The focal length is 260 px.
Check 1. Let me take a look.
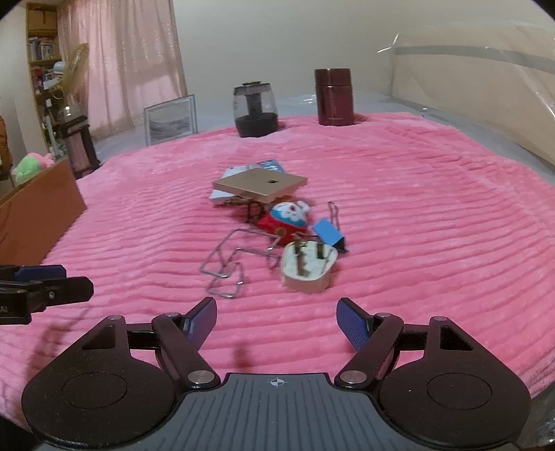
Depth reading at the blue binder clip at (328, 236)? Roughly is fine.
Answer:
26 cm
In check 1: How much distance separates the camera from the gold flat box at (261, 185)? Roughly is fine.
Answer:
30 cm
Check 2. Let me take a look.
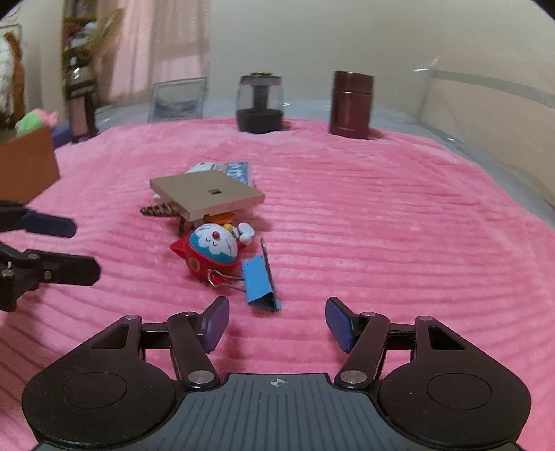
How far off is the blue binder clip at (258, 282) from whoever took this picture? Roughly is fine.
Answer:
18 cm
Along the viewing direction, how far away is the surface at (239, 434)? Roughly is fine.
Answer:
4 cm
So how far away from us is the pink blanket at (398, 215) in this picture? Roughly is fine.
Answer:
30 cm
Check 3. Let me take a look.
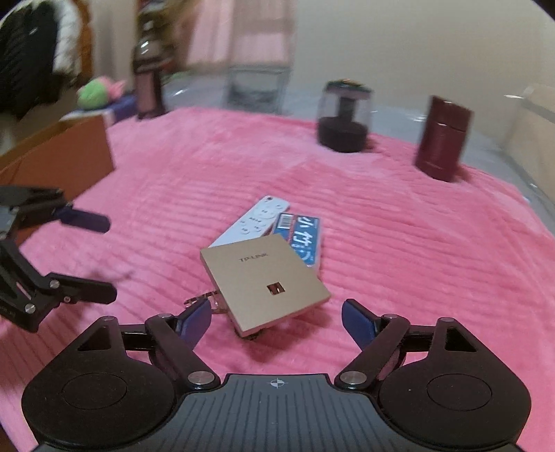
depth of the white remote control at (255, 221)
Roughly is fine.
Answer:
31 cm
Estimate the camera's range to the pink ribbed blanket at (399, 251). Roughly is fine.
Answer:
31 cm
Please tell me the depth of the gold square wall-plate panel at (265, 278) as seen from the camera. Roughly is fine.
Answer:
21 cm
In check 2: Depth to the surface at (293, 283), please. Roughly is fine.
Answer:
21 cm
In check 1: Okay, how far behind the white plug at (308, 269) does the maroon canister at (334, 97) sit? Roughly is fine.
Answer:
43 cm
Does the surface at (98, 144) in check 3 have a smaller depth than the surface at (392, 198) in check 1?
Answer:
nope
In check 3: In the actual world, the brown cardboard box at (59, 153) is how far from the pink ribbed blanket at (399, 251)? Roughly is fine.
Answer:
56 cm
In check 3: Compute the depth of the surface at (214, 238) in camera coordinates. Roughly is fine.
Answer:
30 cm
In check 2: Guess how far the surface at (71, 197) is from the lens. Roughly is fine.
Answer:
33 cm
